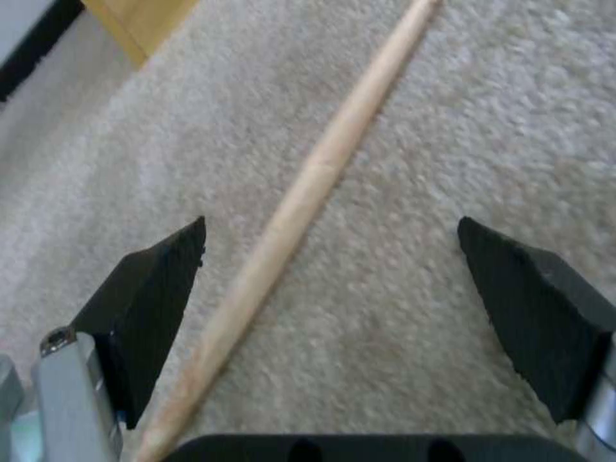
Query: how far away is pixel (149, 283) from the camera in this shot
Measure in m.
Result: 0.087
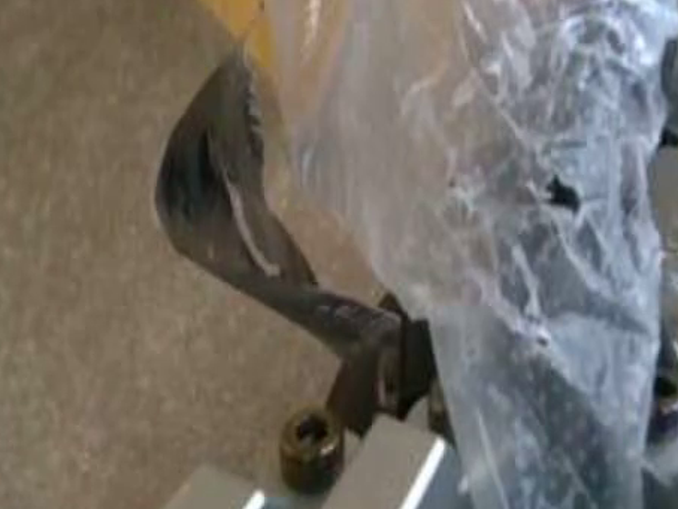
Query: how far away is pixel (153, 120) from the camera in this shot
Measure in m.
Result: 0.461
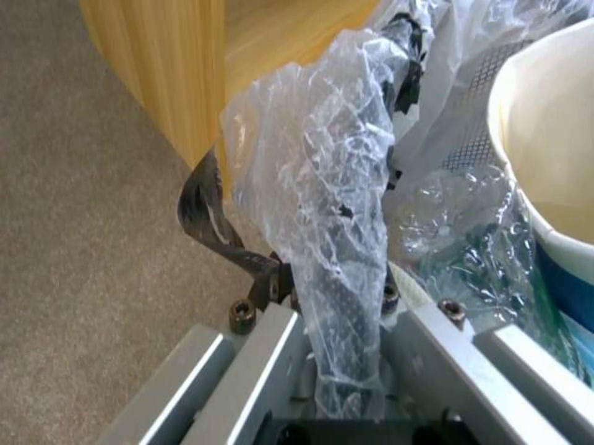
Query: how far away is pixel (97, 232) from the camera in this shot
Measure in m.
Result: 0.454
